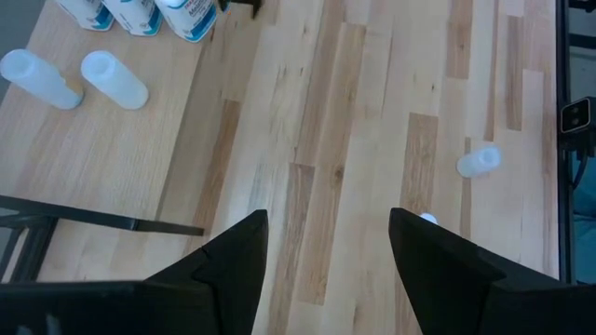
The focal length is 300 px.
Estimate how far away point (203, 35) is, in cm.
33.8
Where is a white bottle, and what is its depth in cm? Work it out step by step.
Pixel: (33, 74)
Edges: (32, 94), (50, 64)
Span in pixels = √((50 − 32)² + (94 − 64)²) = 35 px
True span ≈ 3.3 cm
Depth = focal length × true span ÷ span in pixels = 300 × 3.3 ÷ 35 = 28.3 cm
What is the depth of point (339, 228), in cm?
43.7
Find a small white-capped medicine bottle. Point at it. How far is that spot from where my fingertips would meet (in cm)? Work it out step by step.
Where the fingertips would meet: pixel (328, 223), depth ≈ 11.0 cm
Small white-capped medicine bottle: pixel (480, 161), depth ≈ 40.1 cm
Ahead = object depth − fingertip depth = 40.1 − 11.0 = 29.1 cm
Right of the fingertips ≈ 23.1 cm
Down from the fingertips ≈ -3.2 cm
Distance = √(ahead² + right² + down²) = √(29.1² + 23.1² + (-3.2)²) = 37.3 cm
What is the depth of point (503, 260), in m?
0.07
